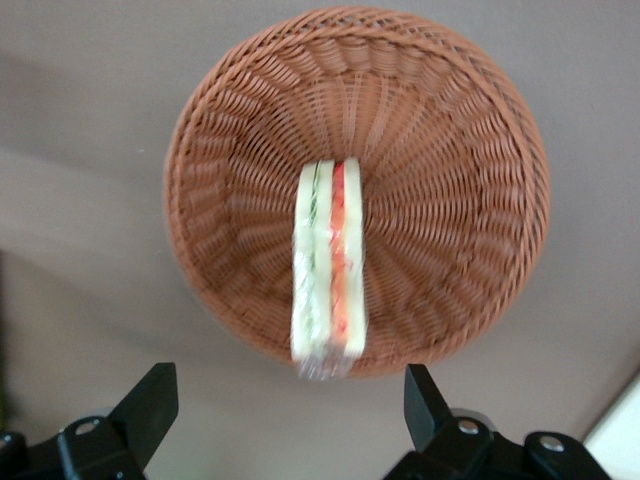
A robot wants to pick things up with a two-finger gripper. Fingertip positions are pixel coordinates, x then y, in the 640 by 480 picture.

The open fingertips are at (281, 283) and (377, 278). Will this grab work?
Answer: Yes

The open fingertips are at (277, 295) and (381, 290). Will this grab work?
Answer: Yes

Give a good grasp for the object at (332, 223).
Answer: [[280, 275], [378, 274]]

